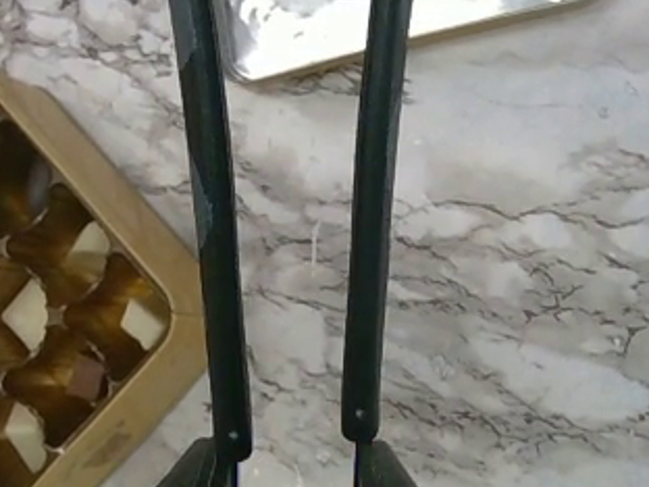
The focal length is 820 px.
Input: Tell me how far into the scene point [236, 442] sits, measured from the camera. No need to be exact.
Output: 13 centimeters.
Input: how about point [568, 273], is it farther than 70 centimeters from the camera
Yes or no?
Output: No.
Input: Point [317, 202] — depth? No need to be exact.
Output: 38 centimeters.
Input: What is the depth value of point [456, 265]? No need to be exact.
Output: 35 centimeters.
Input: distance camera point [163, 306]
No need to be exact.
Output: 35 centimeters.
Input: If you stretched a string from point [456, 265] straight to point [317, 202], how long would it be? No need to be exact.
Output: 7 centimeters.
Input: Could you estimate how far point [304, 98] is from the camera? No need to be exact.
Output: 39 centimeters.
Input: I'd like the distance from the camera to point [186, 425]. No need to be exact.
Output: 39 centimeters.
